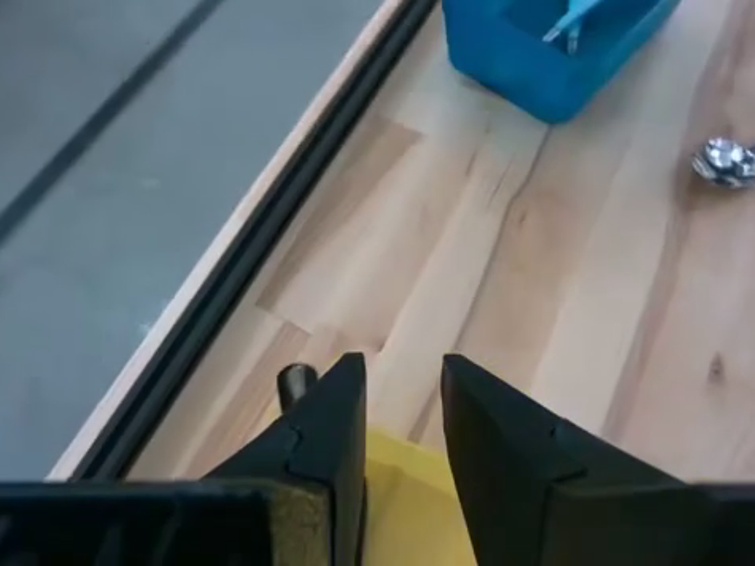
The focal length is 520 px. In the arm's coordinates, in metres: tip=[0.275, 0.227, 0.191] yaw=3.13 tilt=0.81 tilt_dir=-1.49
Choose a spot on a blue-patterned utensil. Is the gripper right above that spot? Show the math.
Blue-patterned utensil: pixel (728, 162)
Going straight down, the gripper lands at: (412, 474)
Gap right in the picture ≈ 0.215 m
Gap up in the picture ≈ 0.187 m
Picture right, in the arm's axes = (cos(yaw), sin(yaw)) = (cos(3.13), sin(3.13)) = (-1.000, 0.012)
Picture up, in the arm's axes = (-sin(yaw), cos(yaw)) = (-0.012, -1.000)
Move = gap right * picture right + gap up * picture up = 0.215 * (-1.000, 0.012) + 0.187 * (-0.012, -1.000) = (-0.217, -0.184) m
New position = tip + move = (0.275, 0.227) + (-0.217, -0.184) = (0.058, 0.043) m
Distance to move = sqrt((-0.217)^2 + (-0.184)^2) = 0.285 m
Lined up (within 0.02 m)? 0.285 >= 0.02, so no
